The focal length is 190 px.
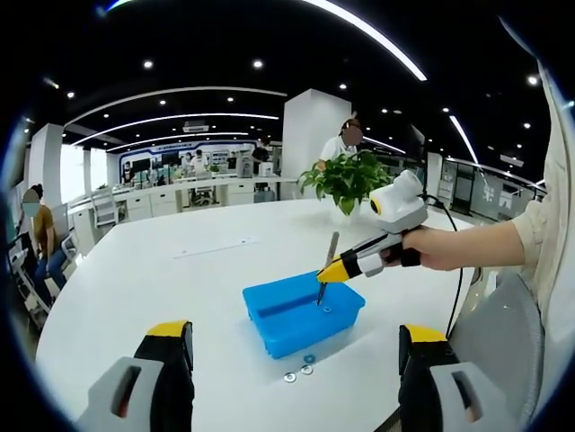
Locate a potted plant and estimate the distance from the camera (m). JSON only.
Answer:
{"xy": [346, 184], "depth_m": 0.673}

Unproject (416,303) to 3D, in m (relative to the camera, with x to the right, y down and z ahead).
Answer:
(0.255, 0.152, 0.327)

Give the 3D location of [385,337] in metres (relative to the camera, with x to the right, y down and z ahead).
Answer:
(0.148, 0.174, 0.256)

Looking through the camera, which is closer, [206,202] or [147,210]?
[147,210]

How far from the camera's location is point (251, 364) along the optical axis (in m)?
0.211

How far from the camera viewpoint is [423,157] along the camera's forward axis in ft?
5.262

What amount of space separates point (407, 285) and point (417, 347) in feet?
1.297

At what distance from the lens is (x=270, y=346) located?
0.208m

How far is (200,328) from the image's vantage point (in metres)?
0.258

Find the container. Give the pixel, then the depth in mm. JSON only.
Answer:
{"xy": [269, 315], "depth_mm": 304}

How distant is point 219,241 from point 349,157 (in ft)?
2.018

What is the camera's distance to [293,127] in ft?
9.839

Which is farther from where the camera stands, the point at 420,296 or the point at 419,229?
the point at 420,296

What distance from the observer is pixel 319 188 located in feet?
2.625

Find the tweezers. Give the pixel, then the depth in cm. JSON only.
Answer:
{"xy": [329, 260], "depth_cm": 27.8}

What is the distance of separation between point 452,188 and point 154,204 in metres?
6.920

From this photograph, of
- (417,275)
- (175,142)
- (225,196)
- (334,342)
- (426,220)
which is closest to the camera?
(334,342)

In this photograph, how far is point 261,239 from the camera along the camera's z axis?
62.8 cm

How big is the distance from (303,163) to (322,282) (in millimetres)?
2862

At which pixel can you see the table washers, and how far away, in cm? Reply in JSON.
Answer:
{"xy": [290, 376], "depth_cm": 19.7}

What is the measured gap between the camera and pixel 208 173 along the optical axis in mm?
3695
